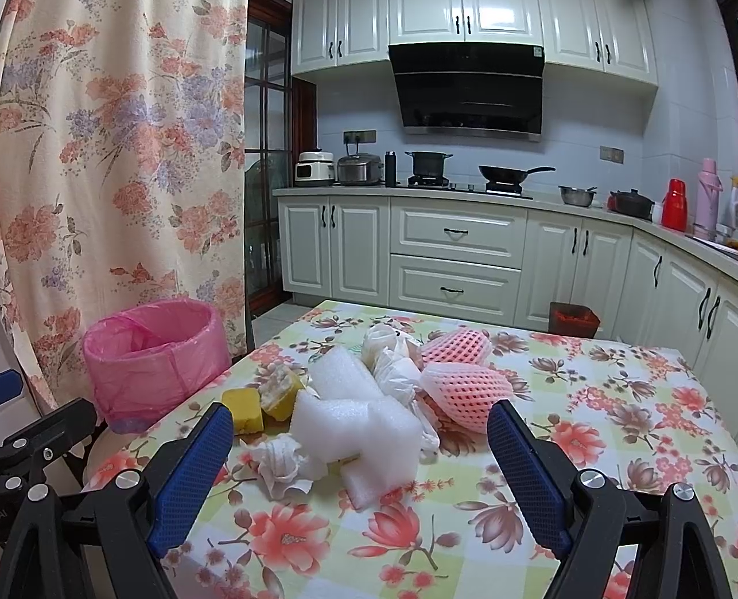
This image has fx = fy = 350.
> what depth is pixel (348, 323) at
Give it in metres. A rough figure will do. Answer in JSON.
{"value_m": 0.7}
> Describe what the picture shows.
Two dark grippers reach over a flower-patterned table holding white foam, pink netting and other scraps, with a pink-lined bin to the left and pale kitchen cabinets behind.
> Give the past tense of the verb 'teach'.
It is 'taught'.
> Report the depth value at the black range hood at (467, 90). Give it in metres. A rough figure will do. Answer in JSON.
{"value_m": 1.8}
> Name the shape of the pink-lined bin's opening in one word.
Round
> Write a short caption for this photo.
A robot's grippers face a pile of packing foam and crumpled scraps on a floral tablecloth in a kitchen.
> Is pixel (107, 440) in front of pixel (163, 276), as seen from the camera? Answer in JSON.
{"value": true}
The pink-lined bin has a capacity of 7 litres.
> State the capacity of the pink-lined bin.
The pink-lined bin has a capacity of 7 litres.
